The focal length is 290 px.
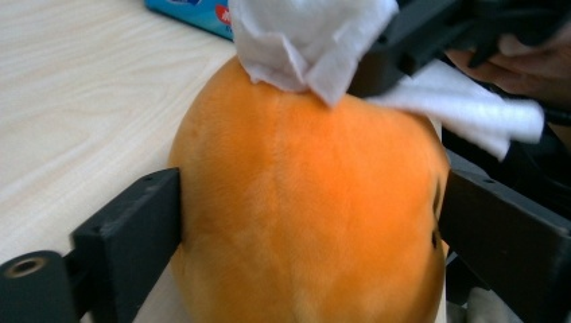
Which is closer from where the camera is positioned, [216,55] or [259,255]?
[259,255]

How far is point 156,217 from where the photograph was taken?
0.244 feet

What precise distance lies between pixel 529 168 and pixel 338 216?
1.007ft

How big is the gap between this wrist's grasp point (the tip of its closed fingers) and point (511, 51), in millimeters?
94

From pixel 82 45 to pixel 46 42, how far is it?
0.020m

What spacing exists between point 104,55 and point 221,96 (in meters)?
0.177

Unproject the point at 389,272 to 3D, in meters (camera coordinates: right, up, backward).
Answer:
(0.025, -0.027, -0.070)

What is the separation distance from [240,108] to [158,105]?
14.2 cm

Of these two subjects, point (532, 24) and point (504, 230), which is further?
point (532, 24)

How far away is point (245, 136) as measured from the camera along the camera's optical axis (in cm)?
7.3

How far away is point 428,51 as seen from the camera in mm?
85

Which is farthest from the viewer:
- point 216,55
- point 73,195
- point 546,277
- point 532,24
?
point 216,55

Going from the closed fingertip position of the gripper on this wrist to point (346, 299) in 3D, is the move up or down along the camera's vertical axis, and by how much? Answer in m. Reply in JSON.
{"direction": "down", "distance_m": 0.024}

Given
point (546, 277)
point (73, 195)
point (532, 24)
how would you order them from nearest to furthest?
point (546, 277) < point (532, 24) < point (73, 195)

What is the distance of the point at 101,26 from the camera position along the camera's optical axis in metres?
0.227

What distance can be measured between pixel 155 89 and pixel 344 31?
16.7 centimetres

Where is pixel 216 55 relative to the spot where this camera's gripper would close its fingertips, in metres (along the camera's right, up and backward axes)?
(-0.071, 0.101, -0.144)

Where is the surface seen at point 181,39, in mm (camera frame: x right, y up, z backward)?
(-91, 107, -254)

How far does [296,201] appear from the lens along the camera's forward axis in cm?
6.7

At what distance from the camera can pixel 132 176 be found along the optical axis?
15.5 centimetres

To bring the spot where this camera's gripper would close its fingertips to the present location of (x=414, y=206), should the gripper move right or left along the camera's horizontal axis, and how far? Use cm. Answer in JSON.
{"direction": "right", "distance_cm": 2.8}

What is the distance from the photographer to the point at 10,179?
132mm

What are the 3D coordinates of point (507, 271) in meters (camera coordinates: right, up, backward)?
(0.055, -0.027, -0.072)

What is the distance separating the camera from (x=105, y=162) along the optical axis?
15.5 centimetres

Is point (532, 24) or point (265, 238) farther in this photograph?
point (532, 24)

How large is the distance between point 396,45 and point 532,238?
5.7 centimetres

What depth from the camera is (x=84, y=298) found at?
5.6cm
